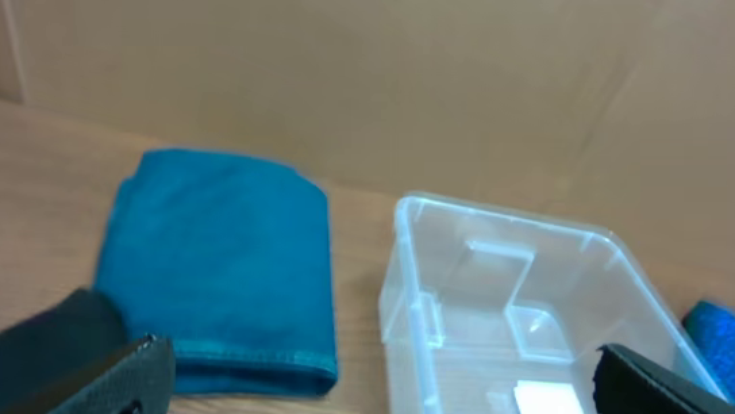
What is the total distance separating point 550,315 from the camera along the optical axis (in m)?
0.569

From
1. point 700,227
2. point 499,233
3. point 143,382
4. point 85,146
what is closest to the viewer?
point 143,382

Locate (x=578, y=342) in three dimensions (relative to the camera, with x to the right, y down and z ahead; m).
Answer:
(0.257, 0.165, 0.521)

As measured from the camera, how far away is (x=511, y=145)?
2.178ft

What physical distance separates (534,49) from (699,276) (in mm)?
546

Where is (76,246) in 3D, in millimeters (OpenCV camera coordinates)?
(-306, 42, 470)

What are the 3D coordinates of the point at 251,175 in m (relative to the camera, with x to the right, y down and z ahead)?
(-0.138, -0.038, 0.531)

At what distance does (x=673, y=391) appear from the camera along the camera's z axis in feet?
0.227

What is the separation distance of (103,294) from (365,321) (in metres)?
0.260

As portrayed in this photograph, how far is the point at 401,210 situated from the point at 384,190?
0.272m

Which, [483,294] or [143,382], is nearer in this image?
[143,382]

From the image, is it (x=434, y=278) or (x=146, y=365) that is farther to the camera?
(x=434, y=278)

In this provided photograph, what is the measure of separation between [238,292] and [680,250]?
783mm

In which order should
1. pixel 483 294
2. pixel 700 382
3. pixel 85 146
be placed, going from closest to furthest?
pixel 700 382 < pixel 483 294 < pixel 85 146

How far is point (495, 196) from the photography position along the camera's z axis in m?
0.718

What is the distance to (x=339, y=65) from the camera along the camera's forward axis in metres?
0.598

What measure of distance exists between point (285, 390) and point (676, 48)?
648mm

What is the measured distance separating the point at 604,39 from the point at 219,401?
622mm

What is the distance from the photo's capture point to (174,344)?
1.193 feet

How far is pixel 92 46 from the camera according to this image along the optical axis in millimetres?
589

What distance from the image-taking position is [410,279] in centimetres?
37.6

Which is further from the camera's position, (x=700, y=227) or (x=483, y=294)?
(x=700, y=227)

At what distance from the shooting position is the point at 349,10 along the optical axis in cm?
55.6
